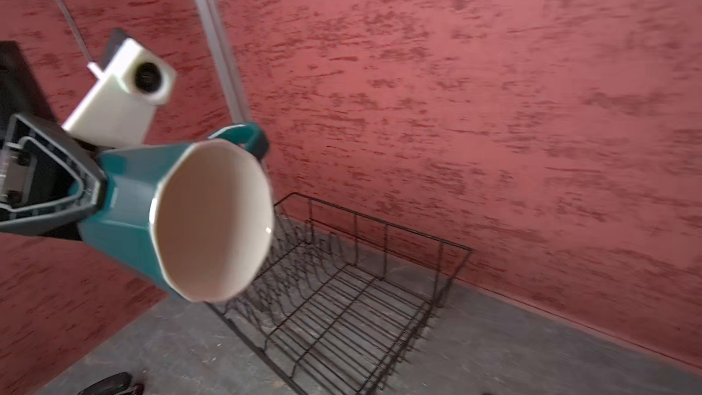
Q1. Suppose a robot must pull the teal mug, not push it, so it lines up with the image centre. Which side of the teal mug should the gripper hold, right or left?
A1. right

Q2. Would the test x < width / 2 evaluate to true for the teal mug?
A2. yes

